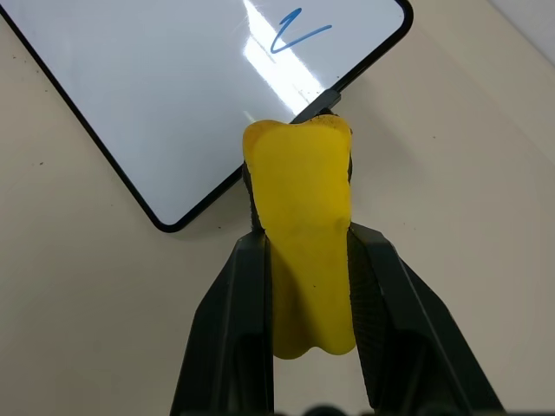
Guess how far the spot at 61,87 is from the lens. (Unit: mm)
243 mm, roughly.
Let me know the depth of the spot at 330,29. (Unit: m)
Its depth is about 0.205 m.
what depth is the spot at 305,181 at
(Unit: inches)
I'd say 3.8 in.
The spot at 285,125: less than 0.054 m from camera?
No
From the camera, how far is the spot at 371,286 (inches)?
Roughly 2.9 in from the viewpoint.
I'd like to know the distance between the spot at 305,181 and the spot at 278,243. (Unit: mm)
Roughly 19 mm in a straight line.
